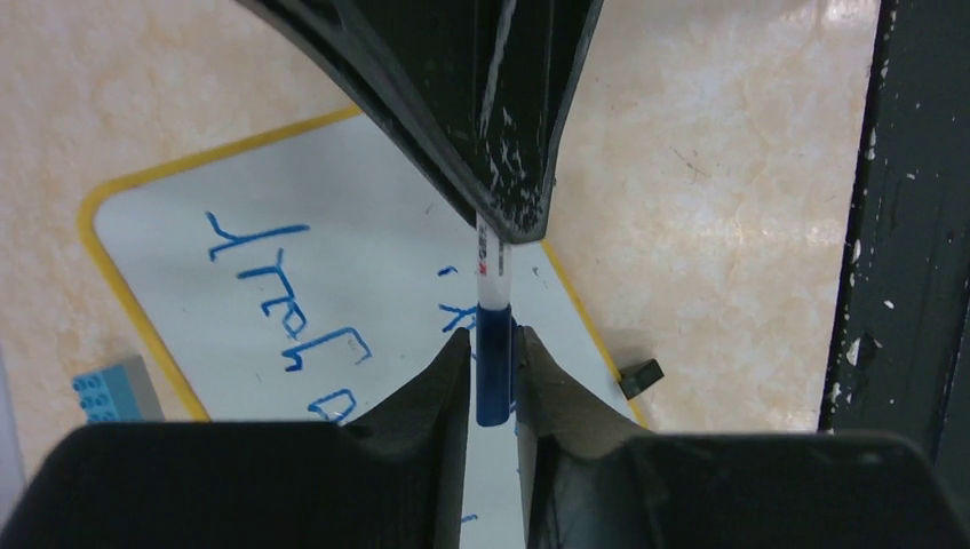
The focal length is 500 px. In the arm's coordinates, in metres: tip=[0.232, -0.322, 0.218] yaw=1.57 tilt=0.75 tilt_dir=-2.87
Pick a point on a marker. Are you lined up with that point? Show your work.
Marker: pixel (493, 313)
Going straight down, the gripper lands at: (493, 338)
Offset right in the picture ≈ 0.000 m
Offset up in the picture ≈ 0.008 m
Picture right, in the arm's axes = (cos(yaw), sin(yaw)) = (cos(1.57), sin(1.57)) = (0.001, 1.000)
Picture up, in the arm's axes = (-sin(yaw), cos(yaw)) = (-1.000, 0.001)
Move = offset right × picture right + offset up × picture up = 0.000 × (0.001, 1.000) + 0.008 × (-1.000, 0.001) = (-0.008, 0.000) m
New position = tip + move = (0.232, -0.322) + (-0.008, 0.000) = (0.224, -0.322) m
Distance to move = √((-0.008)² + 0.000²) = 0.008 m
Lined up (within 0.02 m)? 0.008 < 0.02, so yes
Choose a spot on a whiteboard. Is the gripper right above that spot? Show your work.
Whiteboard: pixel (291, 256)
Going straight down, the gripper lands at: (493, 338)
Offset right in the picture ≈ -0.115 m
Offset up in the picture ≈ 0.014 m
Picture right, in the arm's axes = (cos(yaw), sin(yaw)) = (cos(1.57), sin(1.57)) = (0.001, 1.000)
Picture up, in the arm's axes = (-sin(yaw), cos(yaw)) = (-1.000, 0.001)
Move = offset right × picture right + offset up × picture up = -0.115 × (0.001, 1.000) + 0.014 × (-1.000, 0.001) = (-0.014, -0.115) m
New position = tip + move = (0.232, -0.322) + (-0.014, -0.115) = (0.218, -0.437) m
Distance to move = √((-0.014)² + (-0.115)²) = 0.116 m
Lined up (within 0.02 m)? 0.116 ≥ 0.02, so no
